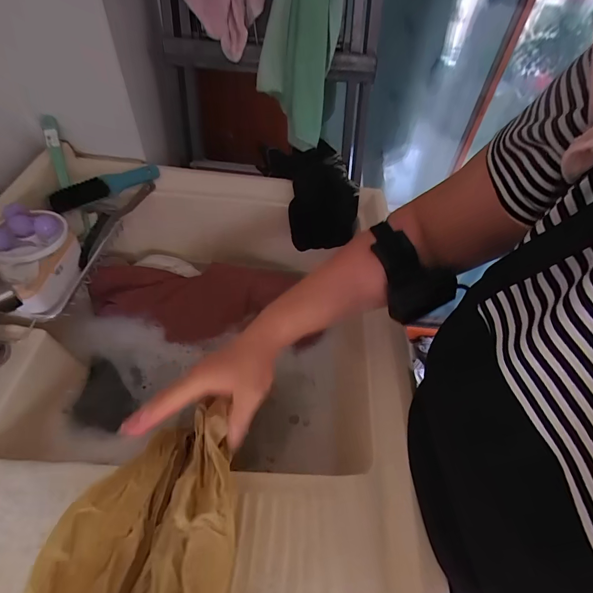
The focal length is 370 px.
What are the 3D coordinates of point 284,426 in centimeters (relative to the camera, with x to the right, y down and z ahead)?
(-1.7, 18.8, 53.2)

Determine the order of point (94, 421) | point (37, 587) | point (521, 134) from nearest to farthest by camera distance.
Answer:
point (521, 134) → point (37, 587) → point (94, 421)

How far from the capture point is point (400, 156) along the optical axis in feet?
5.365

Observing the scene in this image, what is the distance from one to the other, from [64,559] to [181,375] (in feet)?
0.994

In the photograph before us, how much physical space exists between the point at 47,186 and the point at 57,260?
16.4cm

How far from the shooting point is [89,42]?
587 millimetres

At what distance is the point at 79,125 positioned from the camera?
855mm

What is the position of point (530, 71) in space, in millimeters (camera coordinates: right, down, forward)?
(1439, -1385, 2206)

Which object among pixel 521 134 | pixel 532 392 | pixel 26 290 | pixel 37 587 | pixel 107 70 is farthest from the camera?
pixel 107 70

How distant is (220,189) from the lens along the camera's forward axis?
64.0 centimetres

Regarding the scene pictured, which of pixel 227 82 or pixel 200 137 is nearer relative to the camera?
pixel 227 82

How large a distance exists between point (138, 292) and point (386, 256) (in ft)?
1.434

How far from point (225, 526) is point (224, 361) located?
13.7 centimetres

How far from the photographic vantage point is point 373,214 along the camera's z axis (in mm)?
653

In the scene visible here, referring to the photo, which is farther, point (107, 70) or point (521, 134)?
point (107, 70)

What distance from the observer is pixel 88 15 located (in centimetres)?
51.3

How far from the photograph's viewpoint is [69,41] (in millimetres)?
605

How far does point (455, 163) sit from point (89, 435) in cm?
99.9

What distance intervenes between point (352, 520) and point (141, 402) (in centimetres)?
34.8

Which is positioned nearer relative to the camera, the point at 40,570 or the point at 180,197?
the point at 40,570

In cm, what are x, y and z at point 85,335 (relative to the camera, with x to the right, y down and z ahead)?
(-33.4, 6.1, 59.1)

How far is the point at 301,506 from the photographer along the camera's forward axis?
0.355m

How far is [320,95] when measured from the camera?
0.753m
